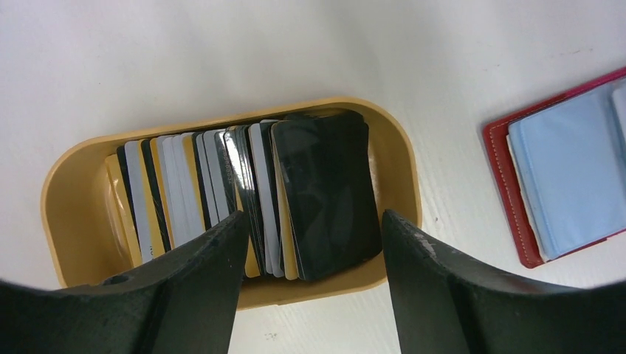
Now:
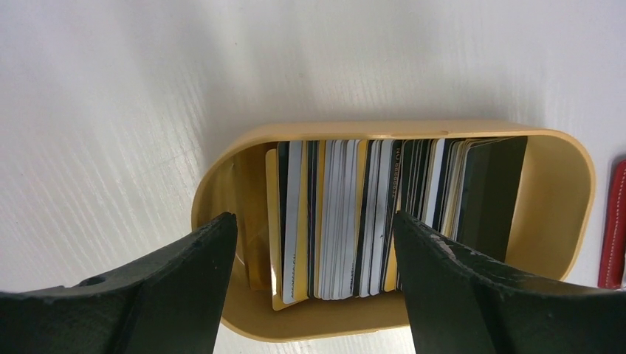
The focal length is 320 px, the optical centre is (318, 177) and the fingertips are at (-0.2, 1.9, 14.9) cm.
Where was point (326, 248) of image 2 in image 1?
[178, 238]
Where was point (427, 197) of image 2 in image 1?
[257, 179]
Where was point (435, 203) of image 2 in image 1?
[268, 184]
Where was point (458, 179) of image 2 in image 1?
[278, 158]
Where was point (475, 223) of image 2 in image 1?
[315, 197]
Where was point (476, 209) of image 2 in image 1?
[308, 184]
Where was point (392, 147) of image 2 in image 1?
[214, 138]
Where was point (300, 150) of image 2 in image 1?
[136, 151]
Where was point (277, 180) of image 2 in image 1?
[121, 180]
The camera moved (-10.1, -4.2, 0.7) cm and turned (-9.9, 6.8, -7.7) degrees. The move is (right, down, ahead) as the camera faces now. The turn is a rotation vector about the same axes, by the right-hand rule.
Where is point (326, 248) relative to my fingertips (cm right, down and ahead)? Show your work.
Same point in image 1: (178, 238)
Lens distortion: small
With the camera's turn undone = (178, 238) rotated by (9.9, -6.8, 7.7) degrees = (129, 161)
Parallax in x = 129 − 326 = -197 px
Pixels from centre = 129 − 318 = -189 px
Depth = (focal length × move right − pixels from centre × move ahead) / parallax = (320 × (-10.1) − (-189) × 0.7) / (-197) = (-3232 − (-132.3)) / (-197) = -3099.7 / (-197) = 15.7 cm
Right of the camera = (x − centre x) × depth / focal length = (326 − 318) × 15.7 / 320 = 0.4 cm
Down from the camera = (y − centre y) × depth / focal length = (248 − 177) × 15.7 / 320 = 3.5 cm
From the fingertips = (right, down, depth) − fingertips = (0.4, 3.5, 15.7) − (-0.2, 1.9, 14.9) = (0.6, 1.6, 0.8) cm
Is that point where the fingertips would close? maybe
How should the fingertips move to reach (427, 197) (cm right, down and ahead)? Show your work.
Same point in image 1: (257, 179)
Lens distortion: small
With the camera's turn undone = (257, 179) rotated by (9.9, -6.8, 7.7) degrees = (219, 111)
Parallax in x = 219 − 427 = -208 px
Pixels from centre = 219 − 318 = -99 px
Depth = (focal length × move right − pixels from centre × move ahead) / parallax = (320 × (-10.1) − (-99) × 0.7) / (-208) = (-3232 − (-69.3)) / (-208) = -3162.7 / (-208) = 15.2 cm
Right of the camera = (x − centre x) × depth / focal length = (427 − 318) × 15.2 / 320 = 5.2 cm
Down from the camera = (y − centre y) × depth / focal length = (197 − 177) × 15.2 / 320 = 0.9 cm
From the fingertips = (right, down, depth) − fingertips = (5.2, 0.9, 15.2) − (-0.2, 1.9, 14.9) = (5.4, -1.0, 0.3) cm
Is that point where the fingertips would close? no
